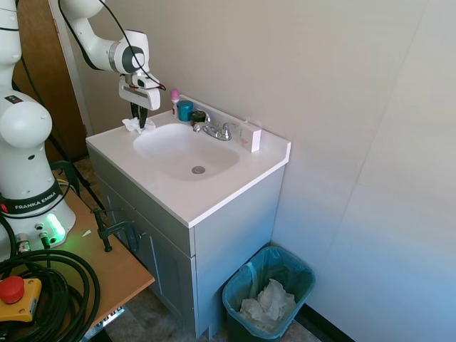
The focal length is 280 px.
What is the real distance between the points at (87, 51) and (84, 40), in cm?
3.8
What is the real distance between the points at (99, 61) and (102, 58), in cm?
1.9
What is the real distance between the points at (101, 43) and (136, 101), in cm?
22.8
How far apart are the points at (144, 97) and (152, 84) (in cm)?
6.1
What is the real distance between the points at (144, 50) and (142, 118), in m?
0.246
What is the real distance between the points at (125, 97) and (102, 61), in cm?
20.7
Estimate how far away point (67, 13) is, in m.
0.735
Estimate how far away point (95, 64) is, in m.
0.902
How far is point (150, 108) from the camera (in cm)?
101.5
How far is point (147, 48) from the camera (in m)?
0.973
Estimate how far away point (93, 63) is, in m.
0.899
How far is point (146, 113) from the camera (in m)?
1.078
